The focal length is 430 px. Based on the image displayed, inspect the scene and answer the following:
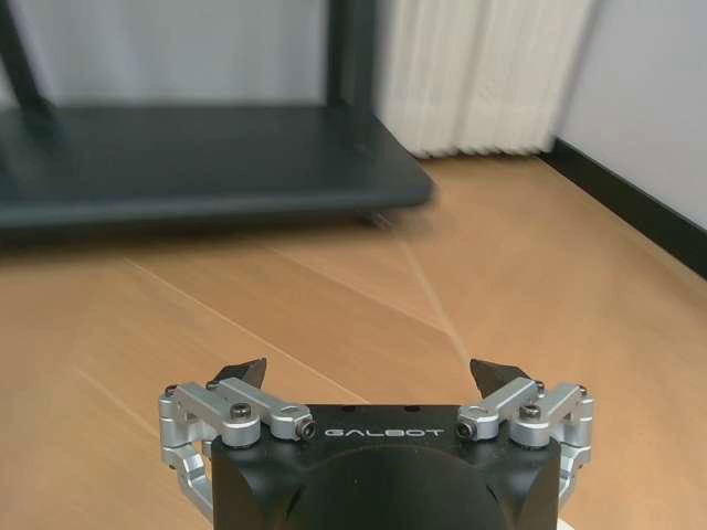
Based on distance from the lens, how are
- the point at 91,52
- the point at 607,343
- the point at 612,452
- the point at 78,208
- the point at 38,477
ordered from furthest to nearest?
the point at 91,52 → the point at 607,343 → the point at 78,208 → the point at 612,452 → the point at 38,477

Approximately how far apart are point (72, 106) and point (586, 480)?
2.530 ft

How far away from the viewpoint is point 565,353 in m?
0.47

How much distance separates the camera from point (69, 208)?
1.404 feet

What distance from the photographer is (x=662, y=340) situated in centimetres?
50.3

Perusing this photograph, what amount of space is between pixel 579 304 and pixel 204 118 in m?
0.59

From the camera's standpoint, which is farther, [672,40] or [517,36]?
[517,36]

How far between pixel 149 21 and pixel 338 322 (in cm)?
68.7

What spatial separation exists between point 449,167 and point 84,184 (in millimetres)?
621

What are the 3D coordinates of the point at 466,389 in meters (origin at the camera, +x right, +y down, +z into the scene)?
(0.116, 0.118, 0.419)

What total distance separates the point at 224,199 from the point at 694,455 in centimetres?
52.2

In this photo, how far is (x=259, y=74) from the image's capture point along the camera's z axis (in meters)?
0.87

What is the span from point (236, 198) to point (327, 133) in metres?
0.25

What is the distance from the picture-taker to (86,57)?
0.79 metres

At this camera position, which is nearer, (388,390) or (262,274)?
(388,390)

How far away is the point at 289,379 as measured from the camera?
409 mm

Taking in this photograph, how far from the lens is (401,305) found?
509 mm

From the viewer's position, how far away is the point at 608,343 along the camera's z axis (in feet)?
1.61

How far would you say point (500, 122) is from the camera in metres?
0.87

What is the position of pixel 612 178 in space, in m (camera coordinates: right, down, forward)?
(0.463, -0.157, 0.749)

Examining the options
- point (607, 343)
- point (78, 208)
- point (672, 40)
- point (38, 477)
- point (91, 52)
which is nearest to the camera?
point (38, 477)

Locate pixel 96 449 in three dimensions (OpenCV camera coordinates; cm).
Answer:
(-19.7, 14.3, 33.6)

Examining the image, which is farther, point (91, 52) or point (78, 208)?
point (91, 52)
